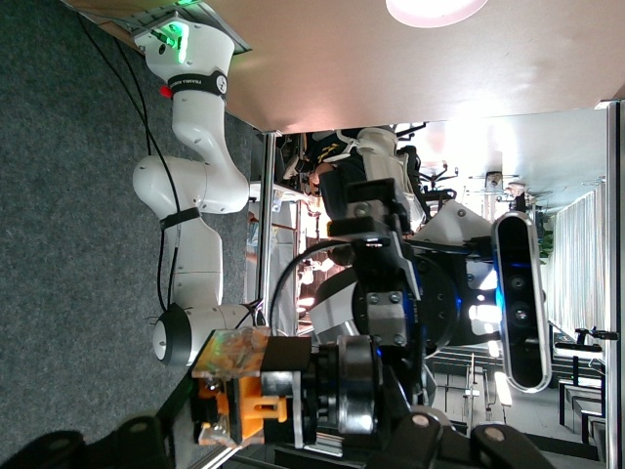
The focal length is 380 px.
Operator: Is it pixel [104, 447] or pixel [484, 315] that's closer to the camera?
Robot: Pixel [104, 447]
